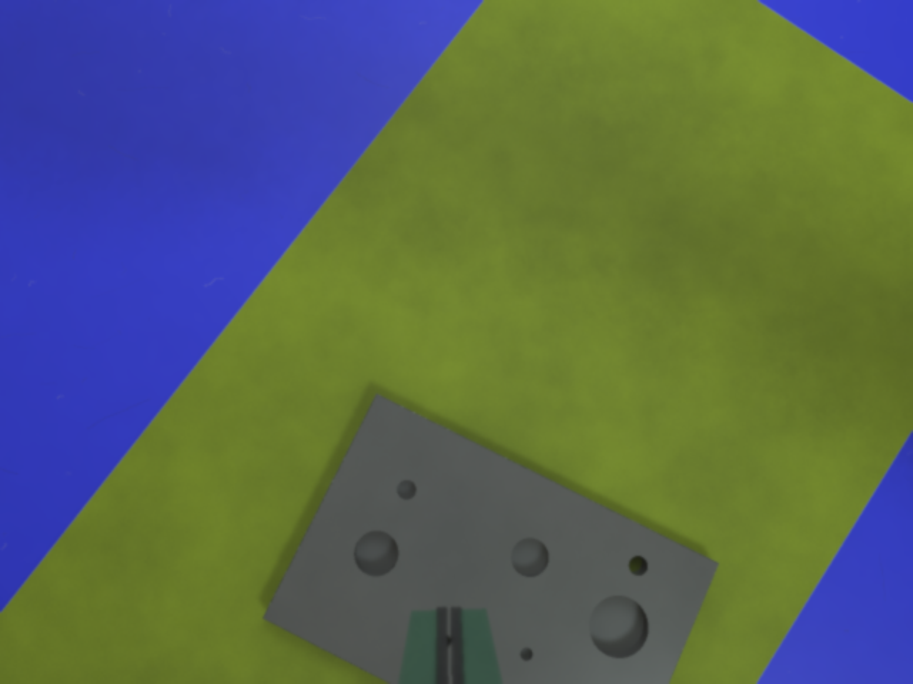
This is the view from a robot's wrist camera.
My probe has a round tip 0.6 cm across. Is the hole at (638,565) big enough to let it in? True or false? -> true
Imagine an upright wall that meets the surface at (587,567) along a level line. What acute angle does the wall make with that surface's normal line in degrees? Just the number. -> 0
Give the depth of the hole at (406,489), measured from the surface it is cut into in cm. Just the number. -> 0.4
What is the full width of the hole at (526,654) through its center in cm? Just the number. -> 0.6
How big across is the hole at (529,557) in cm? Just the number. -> 1.8
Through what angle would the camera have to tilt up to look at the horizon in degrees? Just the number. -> 82
